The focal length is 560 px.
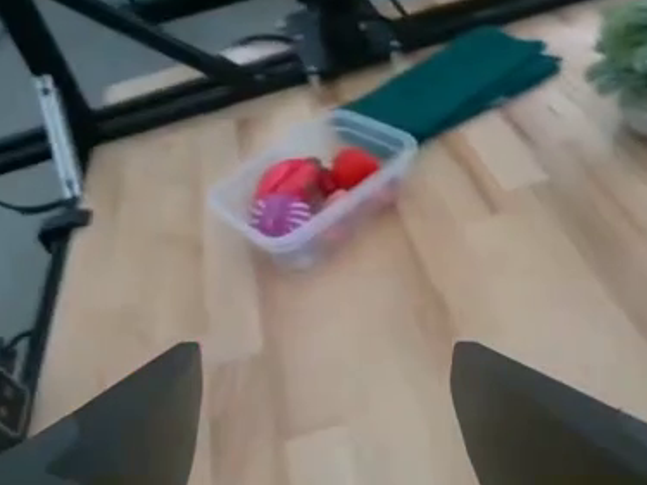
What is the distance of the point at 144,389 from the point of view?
80 millimetres

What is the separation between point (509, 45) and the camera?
0.66 meters

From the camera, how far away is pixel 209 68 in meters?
0.71

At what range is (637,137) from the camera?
527mm

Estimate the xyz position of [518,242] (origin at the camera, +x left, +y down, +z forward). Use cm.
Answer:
(-15.5, 0.1, 46.1)

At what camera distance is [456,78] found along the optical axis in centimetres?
63.6

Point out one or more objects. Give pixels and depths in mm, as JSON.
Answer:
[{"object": "tupperware", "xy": [314, 187], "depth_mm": 512}]

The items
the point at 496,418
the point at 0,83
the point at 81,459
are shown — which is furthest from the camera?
the point at 0,83

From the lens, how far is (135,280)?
0.52 metres

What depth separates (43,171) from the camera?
0.72 metres

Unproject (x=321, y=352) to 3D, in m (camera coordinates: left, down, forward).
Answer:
(0.002, 0.083, 0.418)

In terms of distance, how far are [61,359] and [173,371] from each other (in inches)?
17.25

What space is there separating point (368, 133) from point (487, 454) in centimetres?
47.1

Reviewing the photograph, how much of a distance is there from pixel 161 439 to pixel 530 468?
0.174ft

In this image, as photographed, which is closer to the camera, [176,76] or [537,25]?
[537,25]

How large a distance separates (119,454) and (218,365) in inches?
14.87

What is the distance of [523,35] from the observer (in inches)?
27.96

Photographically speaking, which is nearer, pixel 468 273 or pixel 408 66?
pixel 468 273
